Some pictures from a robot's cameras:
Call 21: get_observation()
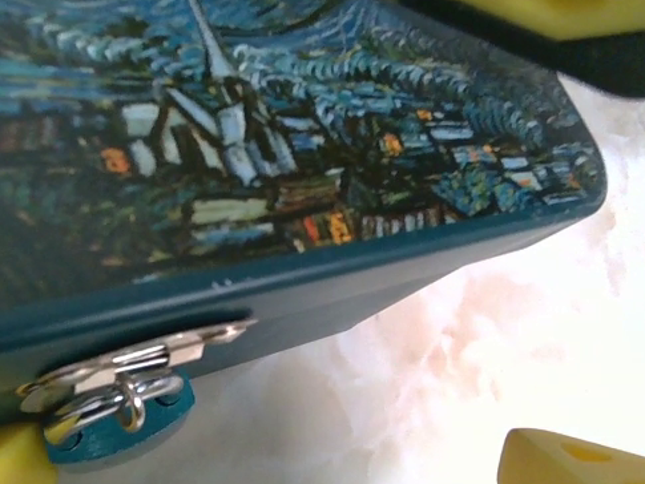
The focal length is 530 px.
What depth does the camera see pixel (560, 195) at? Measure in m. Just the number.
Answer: 0.078
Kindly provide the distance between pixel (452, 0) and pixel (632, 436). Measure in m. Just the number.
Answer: 0.182
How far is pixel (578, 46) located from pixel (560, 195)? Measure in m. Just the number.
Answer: 0.021
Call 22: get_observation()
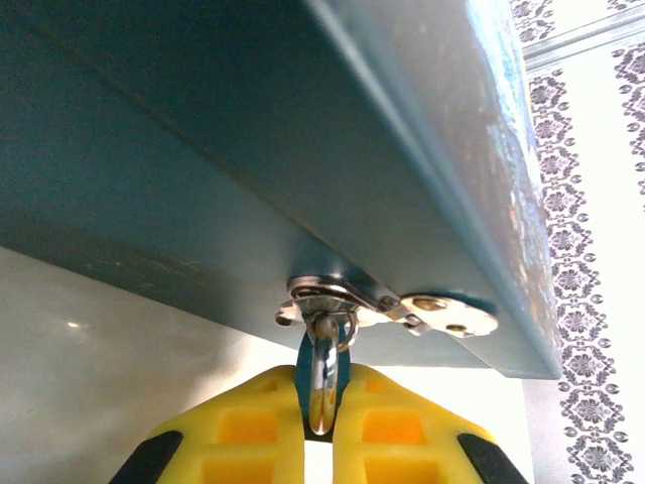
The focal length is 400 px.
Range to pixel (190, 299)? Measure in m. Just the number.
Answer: 0.090
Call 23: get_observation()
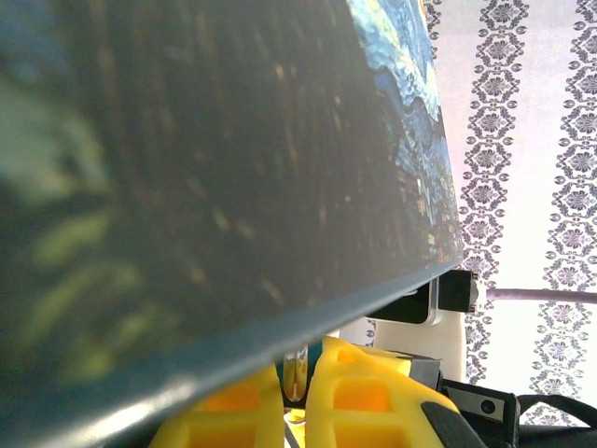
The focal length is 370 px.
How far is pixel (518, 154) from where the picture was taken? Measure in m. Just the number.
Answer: 0.591
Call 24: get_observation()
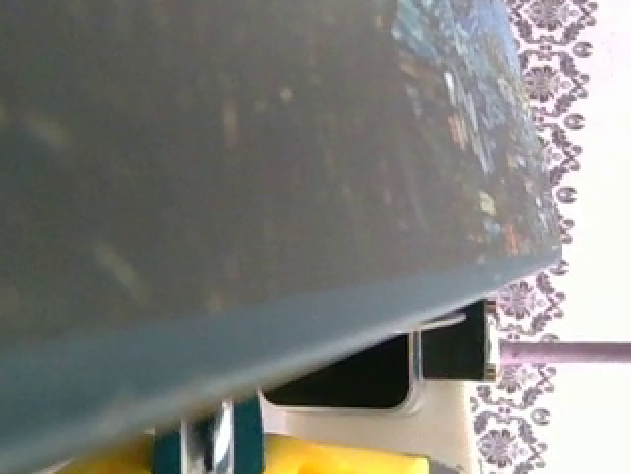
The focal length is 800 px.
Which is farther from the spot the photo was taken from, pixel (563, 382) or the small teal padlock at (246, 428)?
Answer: pixel (563, 382)
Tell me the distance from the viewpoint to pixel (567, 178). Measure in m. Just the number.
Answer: 0.672
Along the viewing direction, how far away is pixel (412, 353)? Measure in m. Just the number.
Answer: 0.212
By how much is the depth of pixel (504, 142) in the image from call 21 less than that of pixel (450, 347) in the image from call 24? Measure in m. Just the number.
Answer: 0.140
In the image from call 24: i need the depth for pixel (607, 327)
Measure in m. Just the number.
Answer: 0.664
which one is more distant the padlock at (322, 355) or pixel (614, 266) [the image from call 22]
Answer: pixel (614, 266)
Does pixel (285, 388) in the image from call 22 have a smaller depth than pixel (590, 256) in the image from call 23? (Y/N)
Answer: Y.
